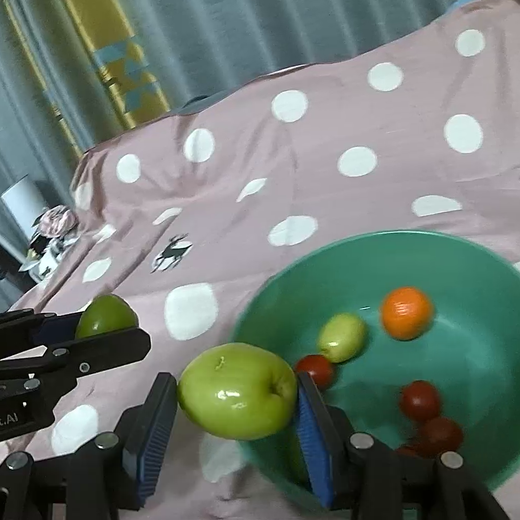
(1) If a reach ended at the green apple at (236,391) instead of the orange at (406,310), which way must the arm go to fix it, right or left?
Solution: Right
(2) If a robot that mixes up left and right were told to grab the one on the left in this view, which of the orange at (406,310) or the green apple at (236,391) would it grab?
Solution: The orange
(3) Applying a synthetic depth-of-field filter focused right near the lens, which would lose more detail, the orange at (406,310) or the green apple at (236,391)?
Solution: The orange
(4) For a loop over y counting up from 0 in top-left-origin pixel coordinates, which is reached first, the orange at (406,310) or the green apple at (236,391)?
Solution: The orange
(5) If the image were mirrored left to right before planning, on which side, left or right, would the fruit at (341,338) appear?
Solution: Left
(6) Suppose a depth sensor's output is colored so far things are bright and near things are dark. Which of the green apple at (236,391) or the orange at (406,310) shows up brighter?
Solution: The orange
